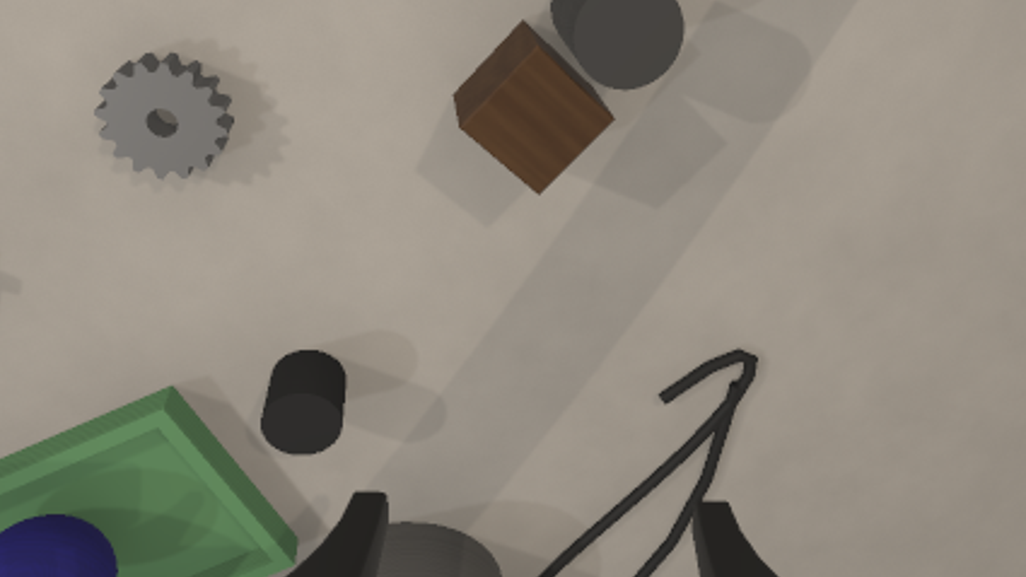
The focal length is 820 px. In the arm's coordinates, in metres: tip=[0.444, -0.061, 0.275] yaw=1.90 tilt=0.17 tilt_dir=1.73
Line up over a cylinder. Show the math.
Cylinder: pixel (616, 22)
Going straight down, the gripper lands at: (458, 104)
Error right in the picture ≈ 0.049 m
Error up in the picture ≈ 0.040 m
Picture right, in the arm's axes = (cos(yaw), sin(yaw)) = (cos(1.90), sin(1.90)) = (-0.323, 0.946)
Picture up, in the arm's axes = (-sin(yaw), cos(yaw)) = (-0.946, -0.323)
Move = error right × picture right + error up × picture up = 0.049 × (-0.323, 0.946) + 0.040 × (-0.946, -0.323) = (-0.054, 0.033) m
Goal = tip + move = (0.444, -0.061) + (-0.054, 0.033) = (0.390, -0.028) m
Length of the move = √((-0.054)² + 0.033²) = 0.063 m
Lined up before the move (within 0.02 m)? 0.063 ≥ 0.02, so no
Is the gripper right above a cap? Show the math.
Cap: pixel (305, 404)
Going straight down, the gripper lands at: (458, 104)
Error right in the picture ≈ -0.065 m
Error up in the picture ≈ -0.113 m
Picture right, in the arm's axes = (cos(yaw), sin(yaw)) = (cos(1.90), sin(1.90)) = (-0.323, 0.946)
Picture up, in the arm's axes = (-sin(yaw), cos(yaw)) = (-0.946, -0.323)
Move = error right × picture right + error up × picture up = -0.065 × (-0.323, 0.946) + (-0.113) × (-0.946, -0.323) = (0.128, -0.025) m
Goal = tip + move = (0.444, -0.061) + (0.128, -0.025) = (0.572, -0.086) m
Length of the move = √(0.128² + (-0.025)²) = 0.130 m
Lined up (within 0.02 m)? 0.130 ≥ 0.02, so no
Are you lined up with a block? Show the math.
Block: pixel (529, 109)
Going straight down, the gripper lands at: (458, 104)
Error right in the picture ≈ 0.022 m
Error up in the picture ≈ 0.009 m
Picture right, in the arm's axes = (cos(yaw), sin(yaw)) = (cos(1.90), sin(1.90)) = (-0.323, 0.946)
Picture up, in the arm's axes = (-sin(yaw), cos(yaw)) = (-0.946, -0.323)
Move = error right × picture right + error up × picture up = 0.022 × (-0.323, 0.946) + 0.009 × (-0.946, -0.323) = (-0.016, 0.018) m
Goal = tip + move = (0.444, -0.061) + (-0.016, 0.018) = (0.428, -0.043) m
Length of the move = √((-0.016)² + 0.018²) = 0.024 m
Lined up (within 0.02 m)? 0.024 ≥ 0.02, so no
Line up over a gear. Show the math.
Gear: pixel (155, 133)
Going straight down, the gripper lands at: (458, 104)
Error right in the picture ≈ -0.106 m
Error up in the picture ≈ -0.004 m
Picture right, in the arm's axes = (cos(yaw), sin(yaw)) = (cos(1.90), sin(1.90)) = (-0.323, 0.946)
Picture up, in the arm's axes = (-sin(yaw), cos(yaw)) = (-0.946, -0.323)
Move = error right × picture right + error up × picture up = -0.106 × (-0.323, 0.946) + (-0.004) × (-0.946, -0.323) = (0.038, -0.099) m
Goal = tip + move = (0.444, -0.061) + (0.038, -0.099) = (0.482, -0.160) m
Length of the move = √(0.038² + (-0.099)²) = 0.106 m
Lined up before the move (within 0.02 m)? 0.106 ≥ 0.02, so no
